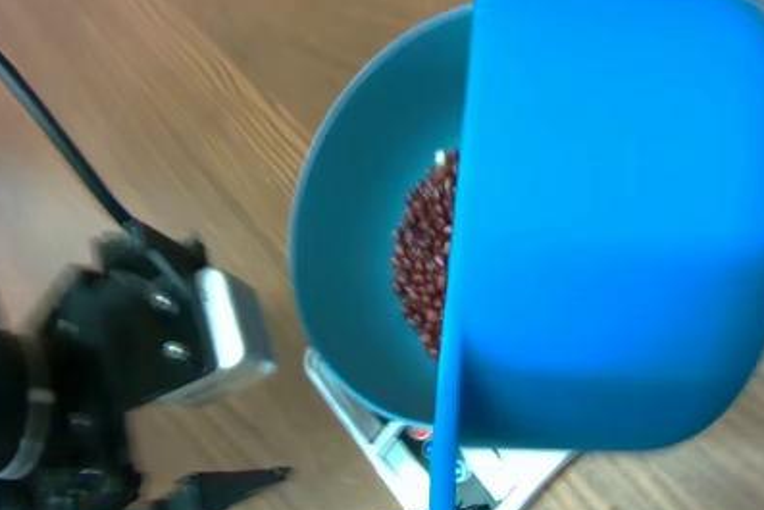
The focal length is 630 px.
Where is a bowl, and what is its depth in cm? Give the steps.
Pixel: (395, 114)
Edge pixels: (354, 392), (388, 45)
Size in the image = √((388 − 354)² + (392 − 45)²) = 349 px
True size ≈ 14.6 cm
Depth = focal length × true size / size in the image = 630 × 14.6 / 349 = 26.4 cm
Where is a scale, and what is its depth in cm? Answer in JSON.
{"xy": [501, 474], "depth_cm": 30.0}
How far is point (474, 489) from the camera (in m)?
0.307
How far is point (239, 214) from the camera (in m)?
0.445
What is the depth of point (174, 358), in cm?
22.0
